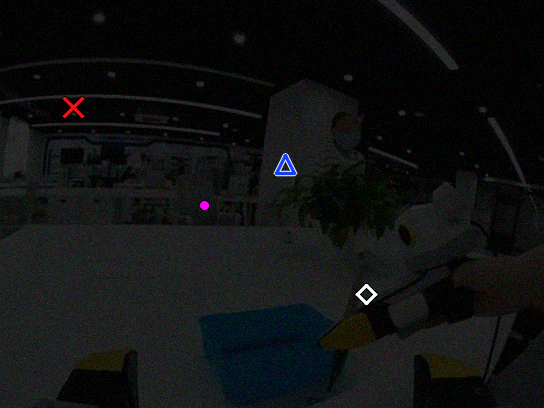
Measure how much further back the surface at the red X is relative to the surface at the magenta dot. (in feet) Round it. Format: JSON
{"estimate_ft": 6}
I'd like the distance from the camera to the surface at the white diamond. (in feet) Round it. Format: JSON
{"estimate_ft": 2}
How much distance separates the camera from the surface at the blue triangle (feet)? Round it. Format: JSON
{"estimate_ft": 11}
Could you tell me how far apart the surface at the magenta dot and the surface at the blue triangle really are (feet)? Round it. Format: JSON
{"estimate_ft": 5}
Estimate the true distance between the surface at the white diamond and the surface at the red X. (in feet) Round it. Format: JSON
{"estimate_ft": 21}
